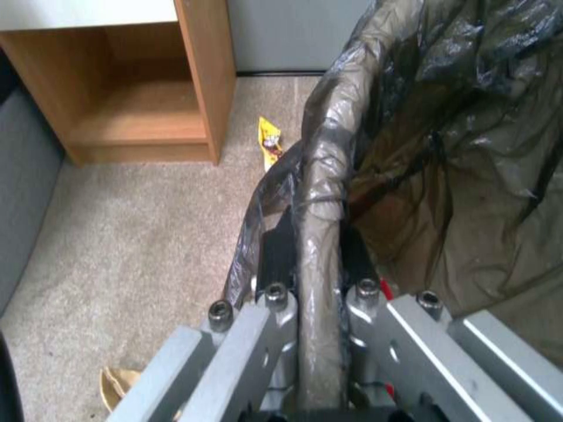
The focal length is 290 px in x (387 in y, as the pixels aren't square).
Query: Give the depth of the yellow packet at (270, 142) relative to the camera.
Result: 70.9 cm
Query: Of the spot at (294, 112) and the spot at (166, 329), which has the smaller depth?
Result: The spot at (166, 329)
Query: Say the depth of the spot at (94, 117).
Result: 75.6 cm
